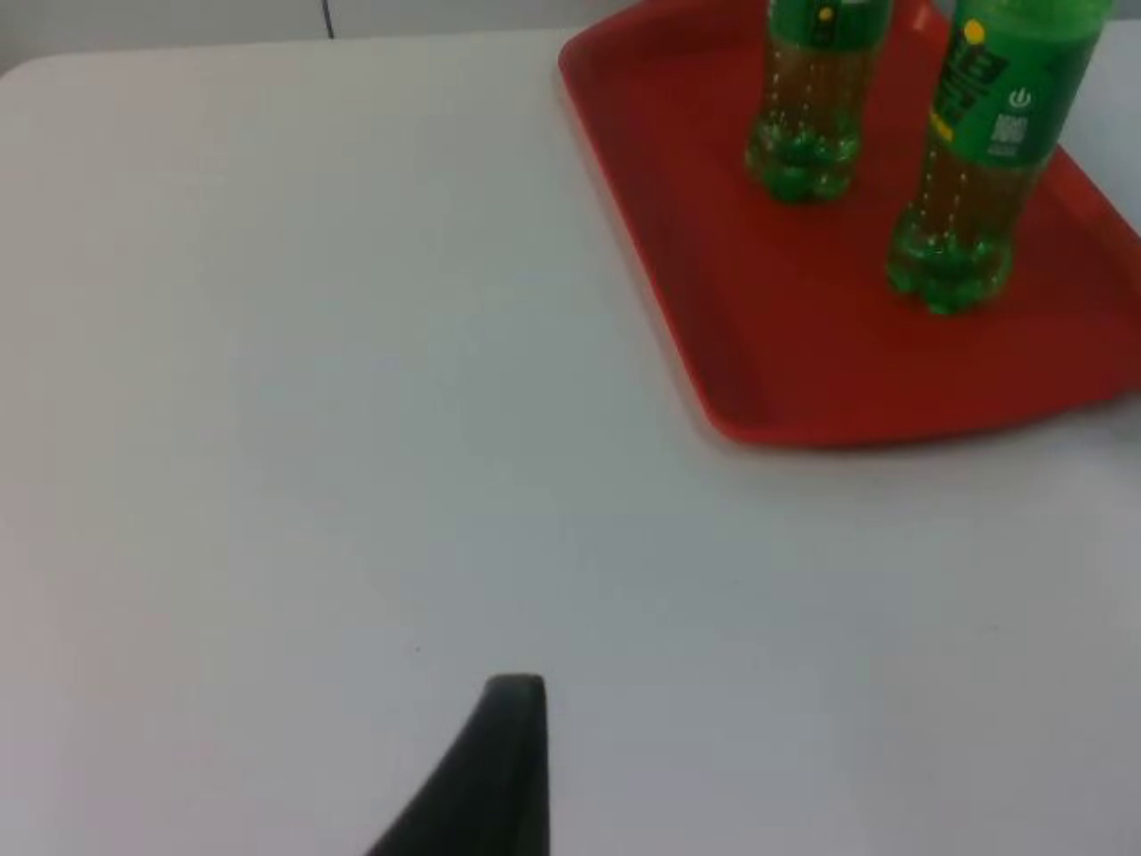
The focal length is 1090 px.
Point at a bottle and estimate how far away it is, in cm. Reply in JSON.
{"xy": [1020, 54], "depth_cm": 43.9}
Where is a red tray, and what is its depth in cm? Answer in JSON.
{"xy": [803, 352], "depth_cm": 54.1}
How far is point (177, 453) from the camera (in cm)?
50.3
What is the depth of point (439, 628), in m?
0.445
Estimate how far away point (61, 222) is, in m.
0.607
